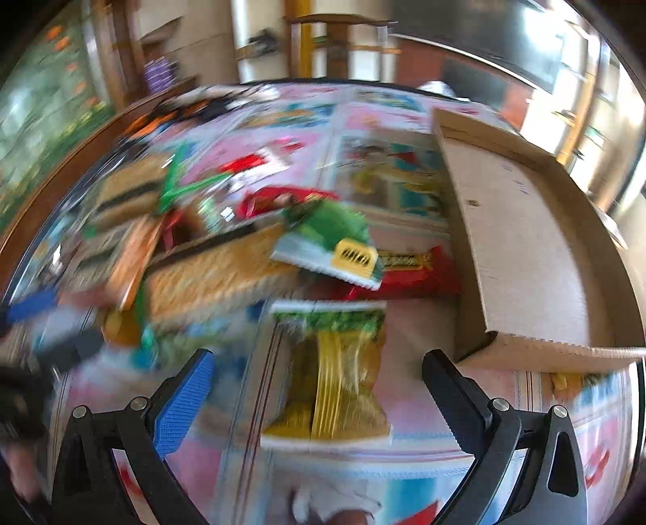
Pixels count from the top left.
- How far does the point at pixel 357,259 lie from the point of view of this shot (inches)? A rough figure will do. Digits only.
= 4
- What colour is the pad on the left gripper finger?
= Blue
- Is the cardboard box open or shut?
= Open
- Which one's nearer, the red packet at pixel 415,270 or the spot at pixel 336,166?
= red packet at pixel 415,270
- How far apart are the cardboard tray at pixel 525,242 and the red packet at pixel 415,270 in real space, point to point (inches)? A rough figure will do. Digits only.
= 5
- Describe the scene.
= A pile of packaged snacks in various wrappers sits on a table with a colourful patterned covering, next to a shallow cardboard box. Two dark gripper fingers reach in from the bottom of the view. Wooden furniture and a dark screen are in the background.
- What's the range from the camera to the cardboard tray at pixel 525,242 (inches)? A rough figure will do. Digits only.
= 6
